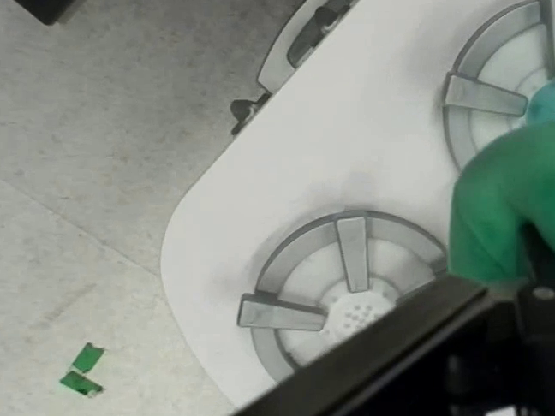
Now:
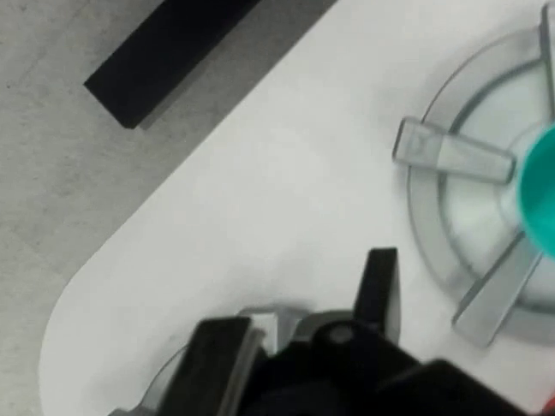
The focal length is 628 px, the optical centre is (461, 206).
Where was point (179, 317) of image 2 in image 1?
[272, 224]
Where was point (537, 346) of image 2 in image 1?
hidden
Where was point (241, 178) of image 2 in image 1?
[315, 119]
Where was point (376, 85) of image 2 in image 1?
[415, 42]
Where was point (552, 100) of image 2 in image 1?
[550, 57]
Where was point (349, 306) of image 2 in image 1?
[402, 207]
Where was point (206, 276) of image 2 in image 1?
[293, 194]
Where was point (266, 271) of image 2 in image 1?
[340, 187]
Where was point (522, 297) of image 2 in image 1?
hidden
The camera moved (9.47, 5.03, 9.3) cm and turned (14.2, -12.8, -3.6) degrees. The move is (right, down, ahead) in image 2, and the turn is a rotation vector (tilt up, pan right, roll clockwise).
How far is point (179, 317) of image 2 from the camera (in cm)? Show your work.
Match in image 1: (272, 224)
Lens distortion: small
Without the rotation = (272, 224) rotated by (-14.2, 12.8, 3.6) degrees = (409, 373)
Parallax in x = 409 - 179 = 230 px
Pixels from centre = 409 - 461 = -52 px
Depth = (focal length · move right - pixels from centre · move ahead) / parallax = (628 · 9.47 - (-52) · 9.3) / 230 = (5947.16 - (-483.6)) / 230 = 6430.76 / 230 = 28.0 cm
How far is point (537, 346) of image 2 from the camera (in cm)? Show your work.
Match in image 1: hidden, so can't triangulate
Estimated depth ≈ 27.2 cm
